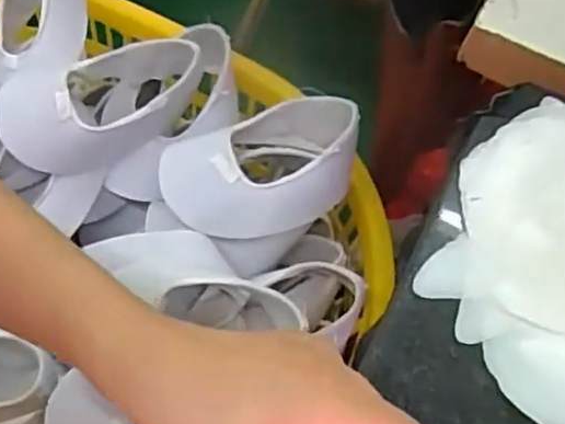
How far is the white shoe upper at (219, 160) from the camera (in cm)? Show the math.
Endpoints: (160, 196), (358, 122)
Actual span ≈ 18.4 cm
Apparent span = √((358 - 160)² + (196 - 122)²) = 211 px
Focal length ≈ 710 px
Distance = focal length · actual span / apparent span = 710 · 18.4 / 211 = 61.9 cm
